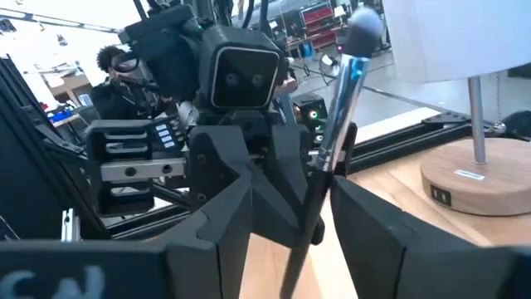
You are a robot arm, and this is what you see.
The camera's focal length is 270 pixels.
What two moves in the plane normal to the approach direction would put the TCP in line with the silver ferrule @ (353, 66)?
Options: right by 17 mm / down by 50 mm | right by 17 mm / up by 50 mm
right by 17 mm / up by 50 mm
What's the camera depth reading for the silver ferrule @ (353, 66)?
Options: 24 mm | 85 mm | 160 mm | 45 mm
85 mm
